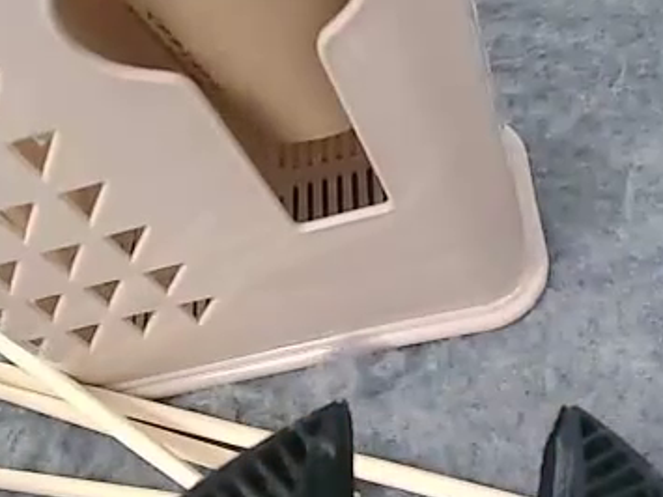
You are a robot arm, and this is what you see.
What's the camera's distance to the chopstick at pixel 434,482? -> 19.4 centimeters
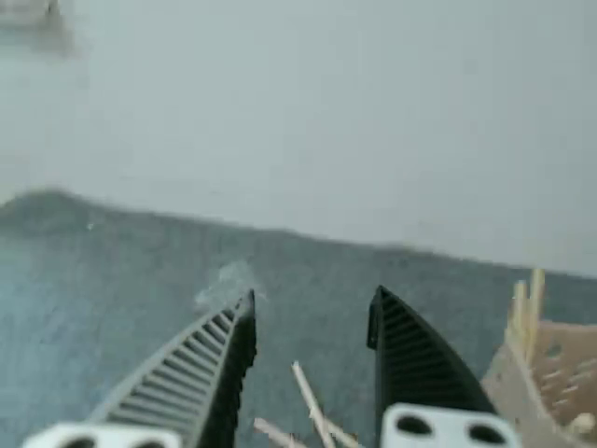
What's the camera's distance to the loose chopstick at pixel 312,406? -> 33.2 centimeters
